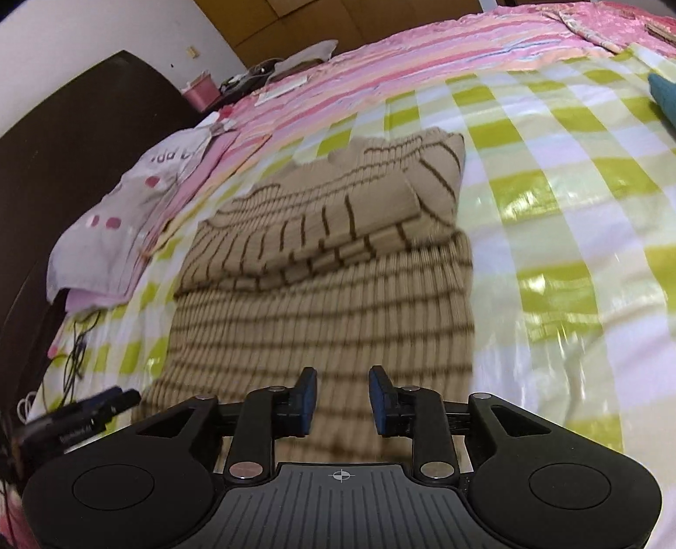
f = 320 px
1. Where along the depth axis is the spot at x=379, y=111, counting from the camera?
49.4 cm
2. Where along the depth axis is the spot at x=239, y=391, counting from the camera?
26.2 cm
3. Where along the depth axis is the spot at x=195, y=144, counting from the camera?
80.9 cm
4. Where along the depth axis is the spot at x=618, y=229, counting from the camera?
18.2 cm
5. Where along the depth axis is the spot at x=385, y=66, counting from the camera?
69.4 cm
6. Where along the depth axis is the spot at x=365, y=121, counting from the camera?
48.9 cm
